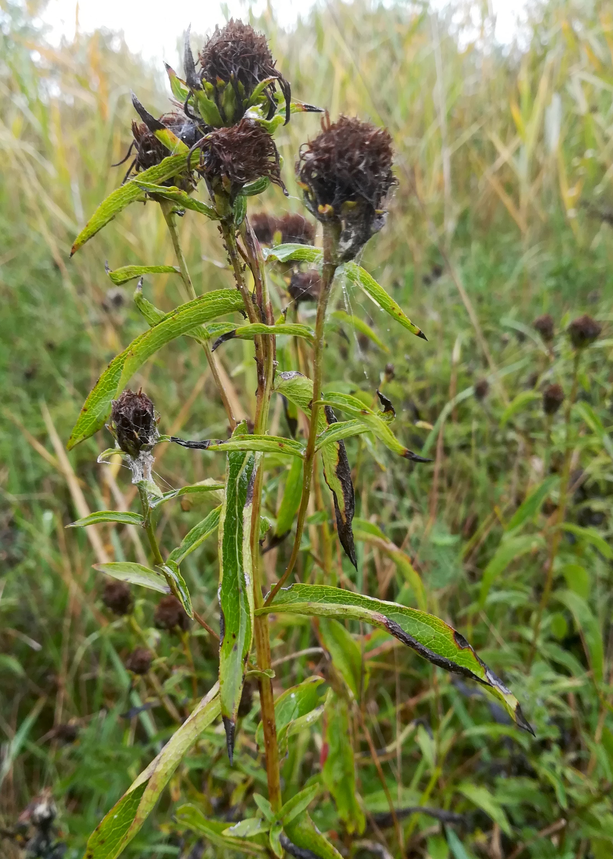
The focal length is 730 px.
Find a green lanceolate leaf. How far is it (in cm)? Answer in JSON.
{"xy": [235, 583], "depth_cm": 14.8}
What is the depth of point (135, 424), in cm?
17.4
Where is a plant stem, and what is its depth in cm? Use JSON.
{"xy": [256, 514], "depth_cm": 16.8}
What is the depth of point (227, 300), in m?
0.158
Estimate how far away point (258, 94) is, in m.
0.152
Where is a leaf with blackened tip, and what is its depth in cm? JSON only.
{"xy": [401, 628], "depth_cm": 15.5}
